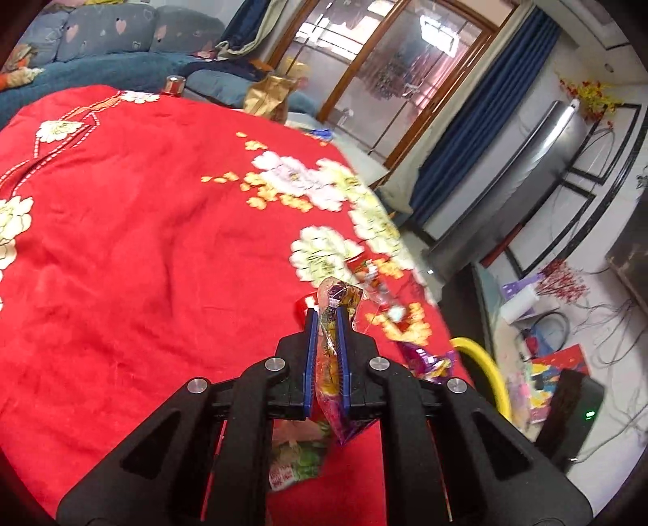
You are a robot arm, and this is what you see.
Of the gold wrapper @ (336, 299) and point (392, 307), is the latter farther from the camera?
A. No
B. Yes
B
From this vantage point, how far off is point (221, 174)?
A. 29 centimetres
B. 156 centimetres
C. 51 centimetres
D. 89 centimetres
A
what depth is point (497, 124) at
A. 63 centimetres
B. 137 centimetres
B
What's the distance from my viewpoint to point (169, 376)?
A. 7 centimetres
B. 23 centimetres
C. 13 centimetres
D. 4 centimetres
C
Please tell me the depth of point (363, 317) as seen from the camera.
A. 53 centimetres
B. 26 centimetres
B
